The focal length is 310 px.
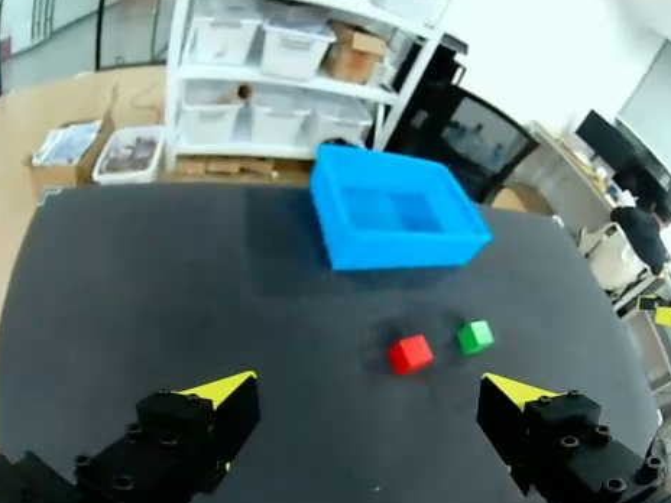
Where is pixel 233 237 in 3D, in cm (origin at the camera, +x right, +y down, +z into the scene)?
(-12.0, -1.7, 34.5)

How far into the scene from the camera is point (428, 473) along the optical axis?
0.232 m

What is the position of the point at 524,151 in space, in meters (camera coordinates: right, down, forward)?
(0.718, -0.404, 0.974)

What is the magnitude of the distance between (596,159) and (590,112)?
1.690 feet

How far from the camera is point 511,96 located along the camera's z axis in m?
1.997

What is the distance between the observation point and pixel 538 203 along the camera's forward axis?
8.911 feet

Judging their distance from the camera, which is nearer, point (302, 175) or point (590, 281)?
point (590, 281)

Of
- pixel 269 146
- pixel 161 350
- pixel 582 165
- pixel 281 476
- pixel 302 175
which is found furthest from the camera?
pixel 582 165

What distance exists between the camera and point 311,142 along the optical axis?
5.005ft

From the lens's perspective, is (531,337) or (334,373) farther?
(531,337)

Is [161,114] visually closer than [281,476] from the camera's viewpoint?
No

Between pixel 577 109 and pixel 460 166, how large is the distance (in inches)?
92.33

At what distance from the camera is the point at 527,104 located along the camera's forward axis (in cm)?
205.7

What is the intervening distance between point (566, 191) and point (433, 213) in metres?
3.103

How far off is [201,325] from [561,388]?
1.659ft

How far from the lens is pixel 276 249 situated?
35.6cm

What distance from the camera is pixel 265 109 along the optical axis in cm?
129.5

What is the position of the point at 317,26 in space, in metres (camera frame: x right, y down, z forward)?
(-0.114, -1.030, 1.122)

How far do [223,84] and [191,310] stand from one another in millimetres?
1319

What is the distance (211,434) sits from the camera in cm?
7.2

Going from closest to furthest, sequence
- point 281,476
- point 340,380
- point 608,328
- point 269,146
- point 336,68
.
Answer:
point 281,476, point 340,380, point 608,328, point 336,68, point 269,146

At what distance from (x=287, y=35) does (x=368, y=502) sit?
4.441 feet

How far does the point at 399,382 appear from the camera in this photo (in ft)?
0.959
